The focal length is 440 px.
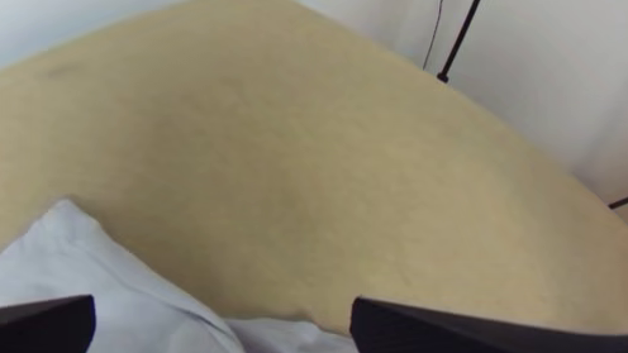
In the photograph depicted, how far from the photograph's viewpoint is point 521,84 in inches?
48.09

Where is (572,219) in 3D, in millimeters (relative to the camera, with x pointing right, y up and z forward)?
(263, -39, 382)

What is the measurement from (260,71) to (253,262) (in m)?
0.202

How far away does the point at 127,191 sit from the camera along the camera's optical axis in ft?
0.806

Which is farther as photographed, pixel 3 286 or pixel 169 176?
pixel 169 176

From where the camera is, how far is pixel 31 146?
0.807 feet

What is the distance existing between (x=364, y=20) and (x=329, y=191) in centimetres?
91.8

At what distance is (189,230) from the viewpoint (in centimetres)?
24.1

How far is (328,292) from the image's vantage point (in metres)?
0.242

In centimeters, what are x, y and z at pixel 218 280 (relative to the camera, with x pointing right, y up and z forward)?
(-5.0, -5.5, 22.5)

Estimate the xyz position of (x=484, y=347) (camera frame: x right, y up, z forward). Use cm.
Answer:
(2.7, -2.5, 6.0)

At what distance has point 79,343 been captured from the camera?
0.281ft

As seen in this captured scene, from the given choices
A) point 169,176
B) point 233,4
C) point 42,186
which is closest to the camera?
point 42,186

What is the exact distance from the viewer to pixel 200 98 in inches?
13.00

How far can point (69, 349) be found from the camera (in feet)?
0.262

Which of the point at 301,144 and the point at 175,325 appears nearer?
the point at 175,325

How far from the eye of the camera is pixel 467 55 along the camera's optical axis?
128.2 centimetres

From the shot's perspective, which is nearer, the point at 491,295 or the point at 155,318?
the point at 155,318

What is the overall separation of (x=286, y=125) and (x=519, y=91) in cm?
114.5

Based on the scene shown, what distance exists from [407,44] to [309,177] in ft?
4.005

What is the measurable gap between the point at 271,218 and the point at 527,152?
31.7 centimetres

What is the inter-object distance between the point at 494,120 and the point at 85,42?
42.8 centimetres

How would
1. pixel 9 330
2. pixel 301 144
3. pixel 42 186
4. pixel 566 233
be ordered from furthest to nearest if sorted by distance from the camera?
pixel 566 233, pixel 301 144, pixel 42 186, pixel 9 330
